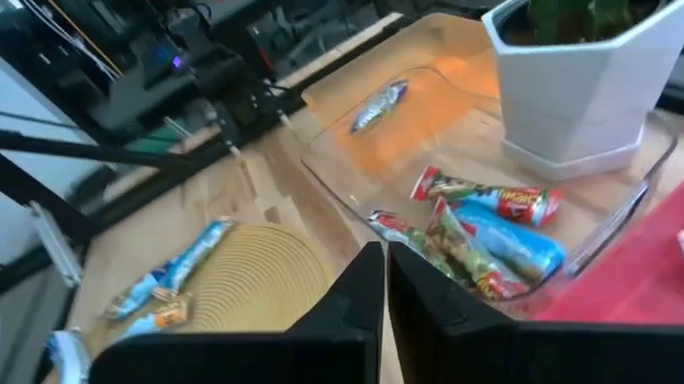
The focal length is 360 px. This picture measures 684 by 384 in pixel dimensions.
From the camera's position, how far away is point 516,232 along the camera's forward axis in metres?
0.284

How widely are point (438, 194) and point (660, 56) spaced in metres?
0.194

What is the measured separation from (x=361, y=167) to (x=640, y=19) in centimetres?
30.8

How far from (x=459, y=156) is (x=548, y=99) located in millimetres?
144

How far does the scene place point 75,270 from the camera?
1.919 feet

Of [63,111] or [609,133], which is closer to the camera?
[609,133]

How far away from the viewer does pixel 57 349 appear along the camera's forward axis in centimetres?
42.3

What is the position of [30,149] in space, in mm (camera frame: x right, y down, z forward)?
(-476, -65, 551)

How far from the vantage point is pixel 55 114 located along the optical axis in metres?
3.069

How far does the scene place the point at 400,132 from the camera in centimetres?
48.4

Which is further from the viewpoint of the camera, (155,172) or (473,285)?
(155,172)

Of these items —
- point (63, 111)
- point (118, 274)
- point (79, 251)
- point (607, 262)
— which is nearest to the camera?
point (607, 262)

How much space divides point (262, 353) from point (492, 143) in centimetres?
41.9

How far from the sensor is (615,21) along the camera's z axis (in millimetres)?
255

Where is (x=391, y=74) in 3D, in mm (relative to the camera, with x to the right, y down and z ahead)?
(86, -204, 613)

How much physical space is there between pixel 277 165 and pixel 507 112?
0.358m

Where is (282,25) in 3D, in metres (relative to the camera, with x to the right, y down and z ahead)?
(-0.560, -1.581, 3.386)

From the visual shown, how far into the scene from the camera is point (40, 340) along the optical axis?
0.499 m

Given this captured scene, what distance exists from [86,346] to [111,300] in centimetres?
7.3

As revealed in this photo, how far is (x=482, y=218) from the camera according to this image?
0.306 m

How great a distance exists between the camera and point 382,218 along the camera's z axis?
35.0 centimetres

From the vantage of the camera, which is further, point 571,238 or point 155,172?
point 155,172

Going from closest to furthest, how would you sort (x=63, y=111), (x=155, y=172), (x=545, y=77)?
(x=545, y=77) < (x=155, y=172) < (x=63, y=111)
